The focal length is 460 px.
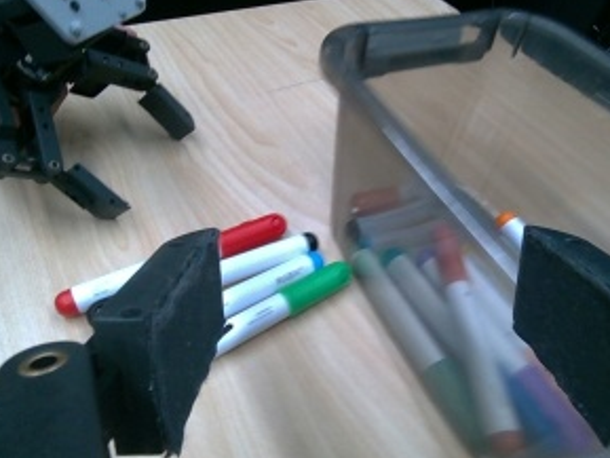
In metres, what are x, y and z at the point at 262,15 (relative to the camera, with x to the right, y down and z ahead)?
(-0.045, -0.233, 0.500)

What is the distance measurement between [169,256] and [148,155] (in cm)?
27.7

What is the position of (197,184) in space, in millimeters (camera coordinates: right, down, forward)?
(-75, -31, 328)

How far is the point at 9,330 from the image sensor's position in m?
0.246

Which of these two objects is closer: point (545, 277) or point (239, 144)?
point (545, 277)

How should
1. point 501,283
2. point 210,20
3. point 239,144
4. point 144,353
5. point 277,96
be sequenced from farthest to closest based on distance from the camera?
point 210,20
point 277,96
point 239,144
point 501,283
point 144,353

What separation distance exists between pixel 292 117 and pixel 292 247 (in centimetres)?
15.3

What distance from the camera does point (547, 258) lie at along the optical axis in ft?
0.281

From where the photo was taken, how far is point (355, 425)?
23.0cm

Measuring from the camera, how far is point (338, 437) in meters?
0.226

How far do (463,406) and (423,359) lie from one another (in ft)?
0.100

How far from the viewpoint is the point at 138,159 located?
0.339 metres

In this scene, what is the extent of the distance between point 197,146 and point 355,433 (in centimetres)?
23.4

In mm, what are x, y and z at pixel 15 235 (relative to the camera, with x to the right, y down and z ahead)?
(-173, 4, 285)

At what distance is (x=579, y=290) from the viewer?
77mm

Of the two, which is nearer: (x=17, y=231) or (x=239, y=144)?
(x=17, y=231)

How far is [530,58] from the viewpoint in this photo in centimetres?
27.8

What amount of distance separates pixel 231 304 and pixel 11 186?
176mm

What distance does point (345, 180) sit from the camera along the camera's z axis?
25.2 cm

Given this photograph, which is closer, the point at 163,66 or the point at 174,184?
the point at 174,184

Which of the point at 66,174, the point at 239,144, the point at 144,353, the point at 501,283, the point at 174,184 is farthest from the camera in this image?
the point at 239,144

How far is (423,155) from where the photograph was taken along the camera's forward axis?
16.9cm

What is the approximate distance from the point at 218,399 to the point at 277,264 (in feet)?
0.268
